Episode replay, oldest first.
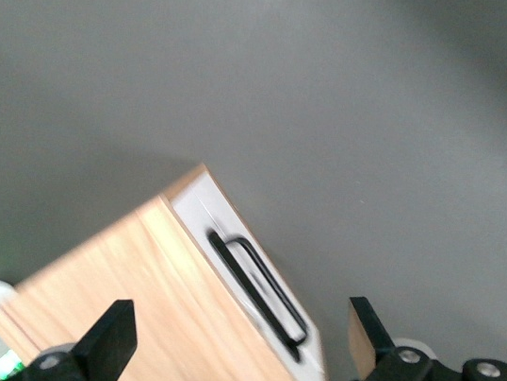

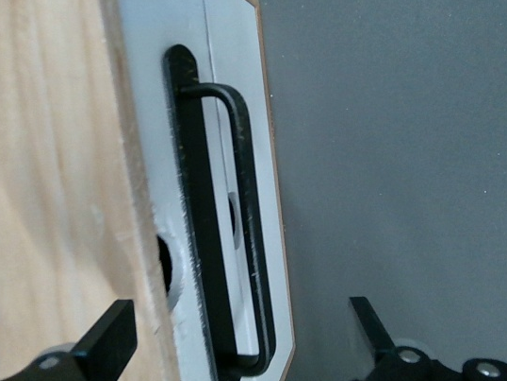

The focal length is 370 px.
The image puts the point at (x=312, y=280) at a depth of 14.4 inches.
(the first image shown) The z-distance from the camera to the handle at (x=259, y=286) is 18.8 inches.
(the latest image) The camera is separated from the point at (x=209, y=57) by 8.9 inches.
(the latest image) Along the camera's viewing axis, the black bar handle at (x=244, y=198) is 7.4 inches out.
